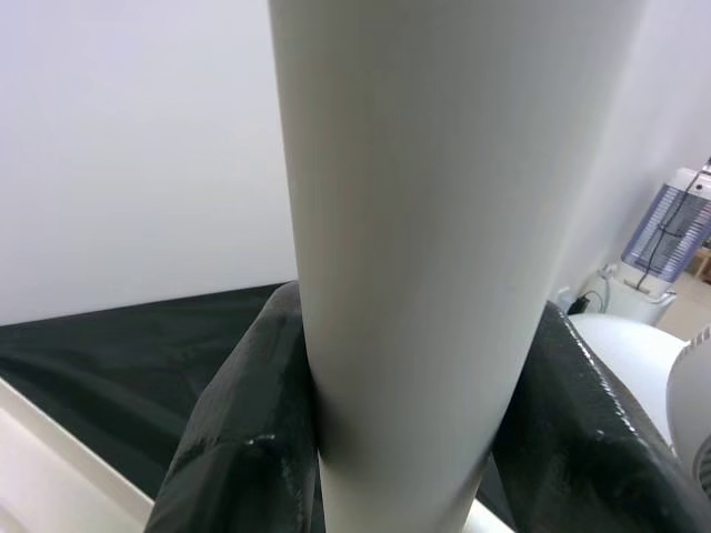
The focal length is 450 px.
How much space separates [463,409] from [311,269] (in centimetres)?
2.8

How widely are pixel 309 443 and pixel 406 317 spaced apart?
25mm

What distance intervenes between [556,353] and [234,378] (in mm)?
45

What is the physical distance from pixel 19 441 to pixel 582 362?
1.496 feet

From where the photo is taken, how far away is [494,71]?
0.145 ft

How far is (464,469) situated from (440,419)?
0.60 inches

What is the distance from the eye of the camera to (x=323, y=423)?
0.069 metres

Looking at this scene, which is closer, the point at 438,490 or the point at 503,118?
the point at 503,118

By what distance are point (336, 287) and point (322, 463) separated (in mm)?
39

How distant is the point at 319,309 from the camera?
5.9cm

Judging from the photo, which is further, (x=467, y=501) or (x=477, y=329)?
(x=467, y=501)

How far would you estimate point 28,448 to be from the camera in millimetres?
363

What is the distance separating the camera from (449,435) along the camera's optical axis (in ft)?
0.204

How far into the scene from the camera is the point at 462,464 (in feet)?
0.223

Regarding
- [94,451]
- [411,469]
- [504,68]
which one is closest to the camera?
[504,68]

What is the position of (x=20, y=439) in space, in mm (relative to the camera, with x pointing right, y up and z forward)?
(-281, -143, 369)

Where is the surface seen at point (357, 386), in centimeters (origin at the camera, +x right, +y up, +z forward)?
(0.0, -1.6, 6.0)

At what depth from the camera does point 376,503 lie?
0.074 meters

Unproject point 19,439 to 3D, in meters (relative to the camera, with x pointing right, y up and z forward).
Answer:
(-0.282, -0.143, 0.369)

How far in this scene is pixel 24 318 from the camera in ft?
1.459

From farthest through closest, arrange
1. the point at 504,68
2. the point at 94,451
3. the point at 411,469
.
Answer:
the point at 94,451, the point at 411,469, the point at 504,68

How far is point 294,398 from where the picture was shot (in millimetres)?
61
